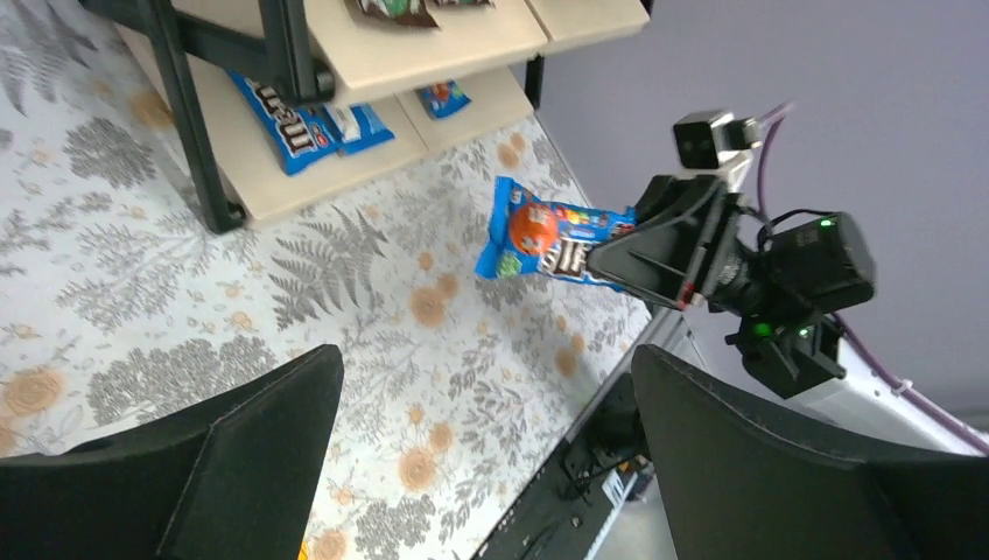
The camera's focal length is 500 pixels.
Question: Should a rope on the black shelf post located at (273,58) be pulled rightwards to centre it in the frame?
Answer: yes

Question: Shifting the gripper to the camera's left: is that moving closer to the black shelf post located at (273,58)?
Answer: yes

